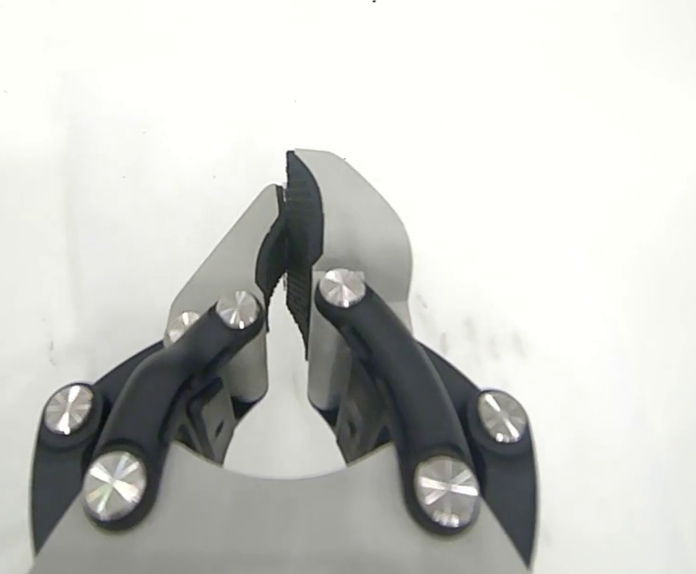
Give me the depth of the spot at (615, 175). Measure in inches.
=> 8.1 inches
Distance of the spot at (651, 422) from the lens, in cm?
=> 19.7 centimetres
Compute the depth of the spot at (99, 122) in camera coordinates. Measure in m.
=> 0.162 metres
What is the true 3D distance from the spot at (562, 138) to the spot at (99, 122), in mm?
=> 199 millimetres
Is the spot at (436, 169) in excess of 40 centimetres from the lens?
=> No
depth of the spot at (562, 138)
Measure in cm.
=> 20.2 centimetres
